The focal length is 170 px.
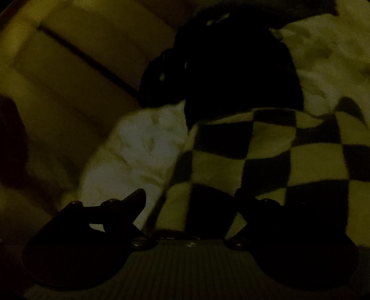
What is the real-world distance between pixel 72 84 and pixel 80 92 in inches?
3.84

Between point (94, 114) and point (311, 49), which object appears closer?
point (311, 49)

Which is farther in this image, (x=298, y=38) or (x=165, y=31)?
(x=165, y=31)

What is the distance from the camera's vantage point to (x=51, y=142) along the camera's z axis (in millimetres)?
997

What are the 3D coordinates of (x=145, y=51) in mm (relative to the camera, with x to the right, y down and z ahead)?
(-377, -834, 1264)

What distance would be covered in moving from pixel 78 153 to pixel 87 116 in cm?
29.4

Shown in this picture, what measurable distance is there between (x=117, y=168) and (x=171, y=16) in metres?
1.720

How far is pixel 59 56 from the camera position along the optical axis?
91.2cm

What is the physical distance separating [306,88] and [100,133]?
1332 mm

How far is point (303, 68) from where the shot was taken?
212mm

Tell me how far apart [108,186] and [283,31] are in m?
0.419

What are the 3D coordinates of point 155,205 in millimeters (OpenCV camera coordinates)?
(-41, 66, 197)

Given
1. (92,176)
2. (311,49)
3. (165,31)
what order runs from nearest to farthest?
(311,49) → (92,176) → (165,31)

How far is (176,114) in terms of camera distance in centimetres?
31.5

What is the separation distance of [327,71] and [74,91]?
56.07 inches

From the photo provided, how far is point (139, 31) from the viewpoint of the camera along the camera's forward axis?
3.929 feet

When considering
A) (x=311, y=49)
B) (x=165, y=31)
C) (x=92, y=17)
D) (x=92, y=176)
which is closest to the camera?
(x=311, y=49)

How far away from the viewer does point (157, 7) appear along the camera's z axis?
4.026ft

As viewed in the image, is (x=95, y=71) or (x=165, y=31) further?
(x=165, y=31)

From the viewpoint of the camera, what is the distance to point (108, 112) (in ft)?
3.981

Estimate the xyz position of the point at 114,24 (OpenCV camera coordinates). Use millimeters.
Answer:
(-637, -1069, 1076)

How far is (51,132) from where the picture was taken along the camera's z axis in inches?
39.07

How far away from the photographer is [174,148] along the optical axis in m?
0.250
